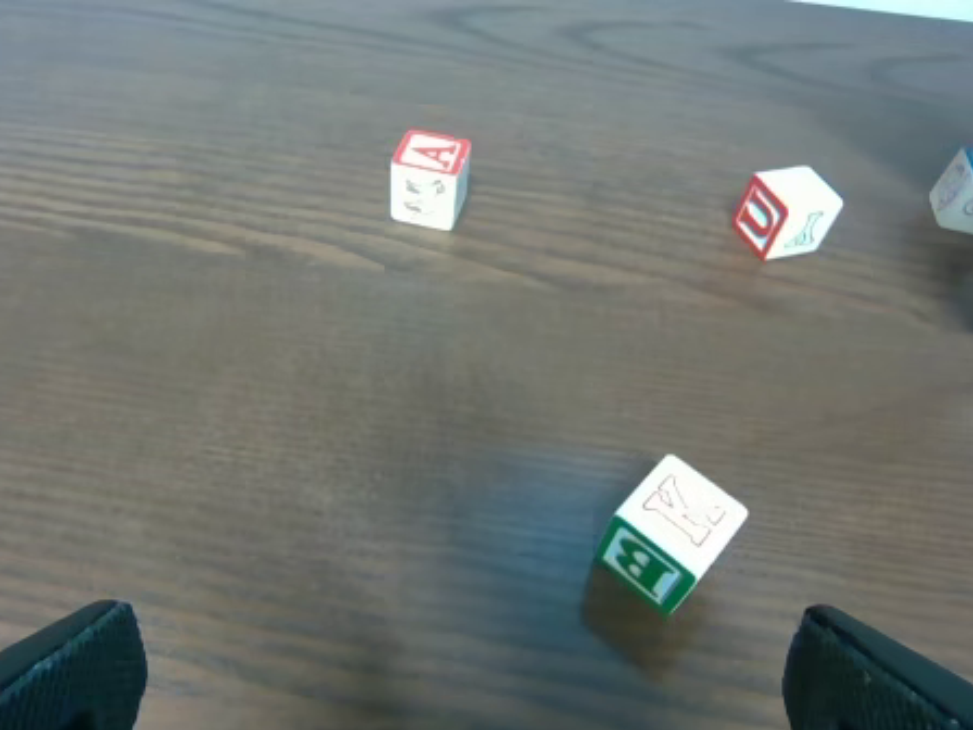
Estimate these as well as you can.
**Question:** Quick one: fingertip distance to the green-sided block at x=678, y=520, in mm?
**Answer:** 129mm.

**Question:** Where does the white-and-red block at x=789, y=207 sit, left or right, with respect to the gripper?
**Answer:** Right.

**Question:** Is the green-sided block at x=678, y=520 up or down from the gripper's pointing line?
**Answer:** Down.

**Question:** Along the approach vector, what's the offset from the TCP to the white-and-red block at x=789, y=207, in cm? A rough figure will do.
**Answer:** 24cm.

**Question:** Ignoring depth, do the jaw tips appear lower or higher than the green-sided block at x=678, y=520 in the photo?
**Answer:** Lower.

